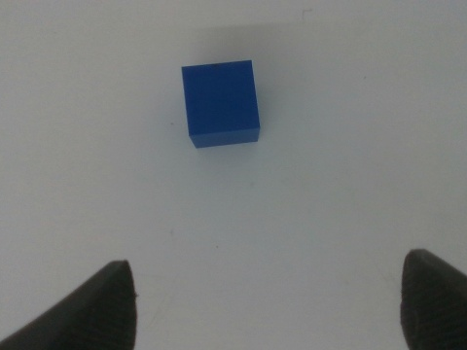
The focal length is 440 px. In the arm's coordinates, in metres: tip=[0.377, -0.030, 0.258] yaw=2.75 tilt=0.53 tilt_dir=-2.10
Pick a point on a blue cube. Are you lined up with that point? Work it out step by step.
Blue cube: at (220, 87)
Where the gripper would land: (244, 261)
Error right in the image ≈ -0.015 m
Error up in the image ≈ 0.123 m
Image right, in the arm's axes = (cos(yaw), sin(yaw)) = (cos(2.75), sin(2.75)) = (-0.924, 0.382)
Image up, in the arm's axes = (-sin(yaw), cos(yaw)) = (-0.382, -0.924)
Move = error right · image right + error up · image up = -0.015 · (-0.924, 0.382) + 0.123 · (-0.382, -0.924) = (-0.033, -0.119) m
New position = tip + move = (0.377, -0.030) + (-0.033, -0.119) = (0.344, -0.149) m
Length of the move = √((-0.033)² + (-0.119)²) = 0.123 m
Lined up (within 0.02 m)? 0.123 ≥ 0.02, so no
